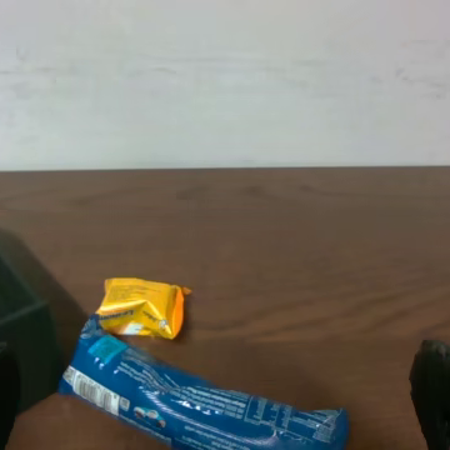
Prompt: If someone wants to set a spoon beside the yellow packet near [139, 311] on the same side as the gripper, which side, left or right, in the camera's view should they use?
Response: Right.

Prompt: Sorting detections by x ascending, would the yellow packet near [139, 311] come before or after an object sitting exactly at the image centre?
Response: Before.

